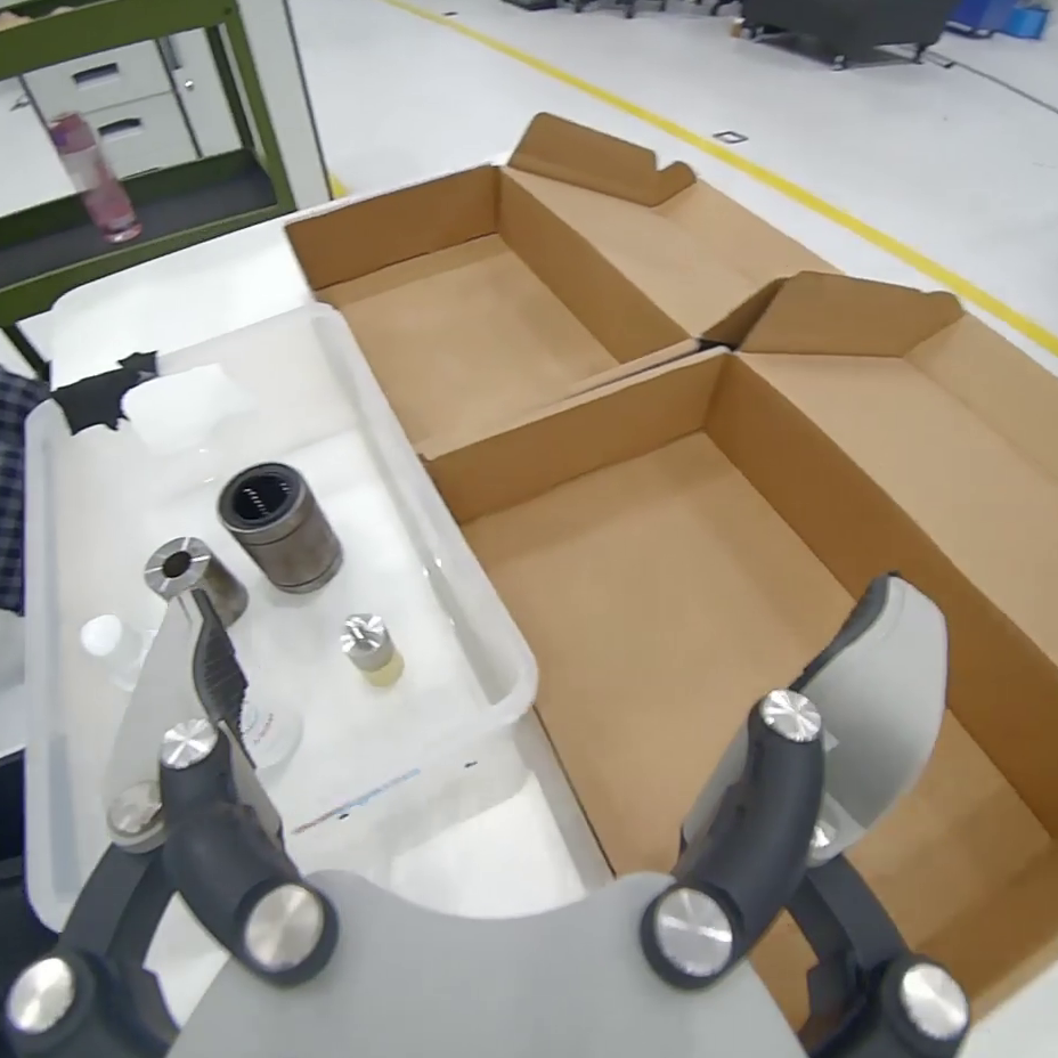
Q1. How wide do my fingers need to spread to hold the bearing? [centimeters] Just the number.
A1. 4.9

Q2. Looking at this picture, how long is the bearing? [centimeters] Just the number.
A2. 8.4

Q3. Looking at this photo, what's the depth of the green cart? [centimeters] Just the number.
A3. 65.3

